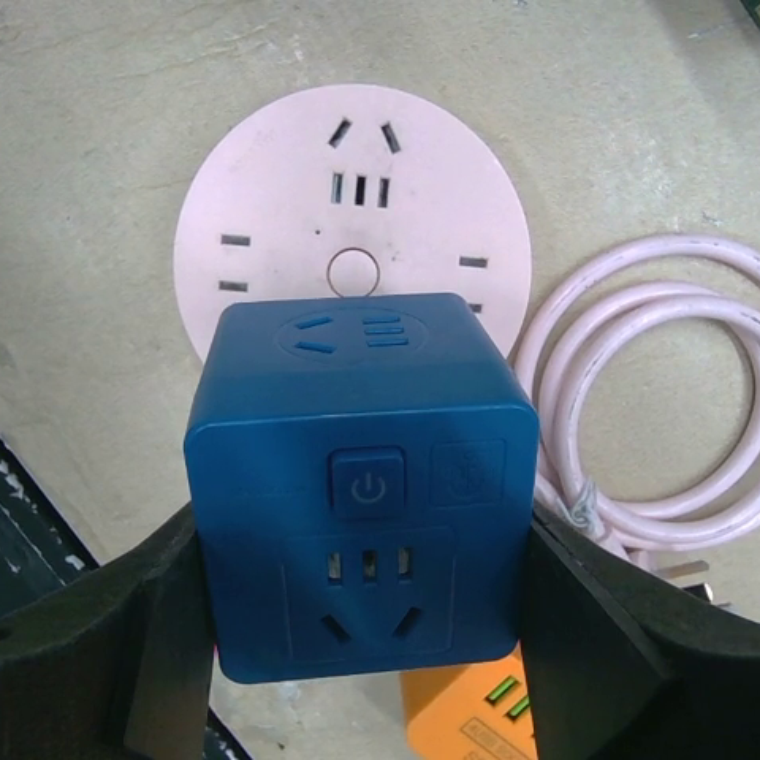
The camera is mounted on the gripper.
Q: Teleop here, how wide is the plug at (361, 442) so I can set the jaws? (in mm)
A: That'd be about 56 millimeters.
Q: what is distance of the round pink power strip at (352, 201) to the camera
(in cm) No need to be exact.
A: Roughly 19 centimeters from the viewpoint.
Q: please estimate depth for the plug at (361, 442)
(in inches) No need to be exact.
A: Depth: 4 inches.
